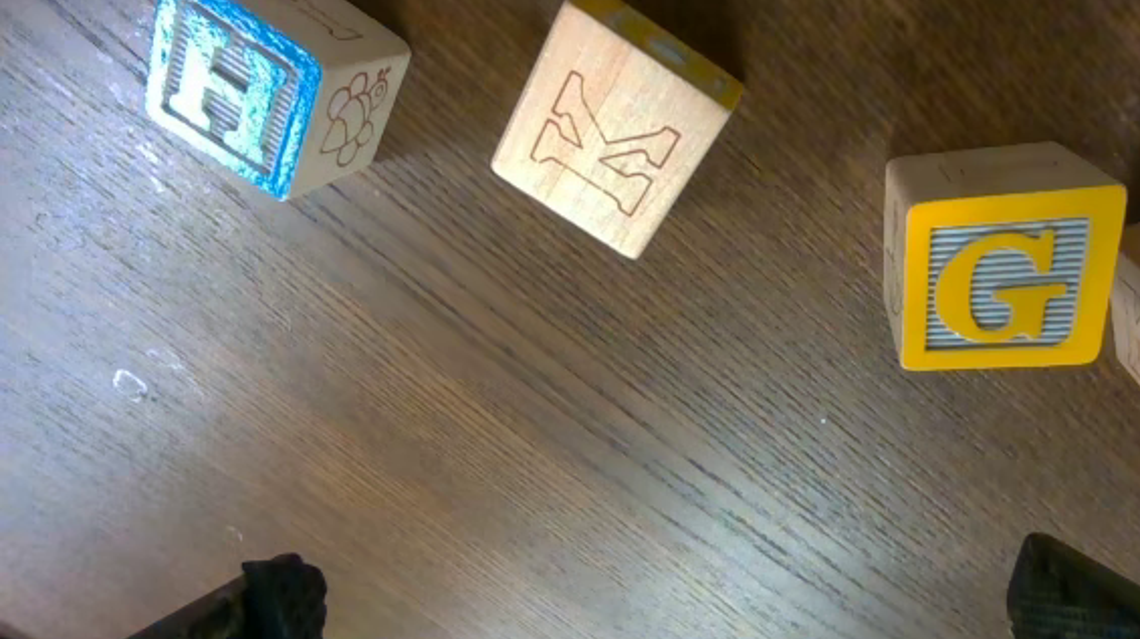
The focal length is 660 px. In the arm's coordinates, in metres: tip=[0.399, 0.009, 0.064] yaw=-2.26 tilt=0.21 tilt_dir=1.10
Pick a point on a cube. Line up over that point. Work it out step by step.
Cube: pixel (1001, 214)
Spot straight below the gripper: (703, 359)
Error right in the image ~ 0.047 m
Error up in the image ~ 0.047 m
Image right, in the arm's axes = (cos(yaw), sin(yaw)) = (cos(-2.26), sin(-2.26)) = (-0.636, -0.772)
Image up, in the arm's axes = (-sin(yaw), cos(yaw)) = (0.772, -0.636)
Move = error right * image right + error up * image up = 0.047 * (-0.636, -0.772) + 0.047 * (0.772, -0.636) = (0.006, -0.066) m
Goal = tip + move = (0.399, 0.009) + (0.006, -0.066) = (0.405, -0.057) m
Length of the move = sqrt(0.006**2 + (-0.066)**2) = 0.066 m
Lined up before the move (within 0.02 m)? 0.066 >= 0.02, so no
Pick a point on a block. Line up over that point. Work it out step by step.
Block: pixel (626, 105)
Spot straight below the gripper: (703, 359)
Error right in the image ~ -0.012 m
Error up in the image ~ 0.060 m
Image right, in the arm's axes = (cos(yaw), sin(yaw)) = (cos(-2.26), sin(-2.26)) = (-0.636, -0.772)
Image up, in the arm's axes = (-sin(yaw), cos(yaw)) = (0.772, -0.636)
Move = error right * image right + error up * image up = -0.012 * (-0.636, -0.772) + 0.060 * (0.772, -0.636) = (0.054, -0.029) m
Goal = tip + move = (0.399, 0.009) + (0.054, -0.029) = (0.453, -0.020) m
Length of the move = sqrt(0.054**2 + (-0.029)**2) = 0.061 m
Lined up before the move (within 0.02 m)? 0.061 >= 0.02, so no
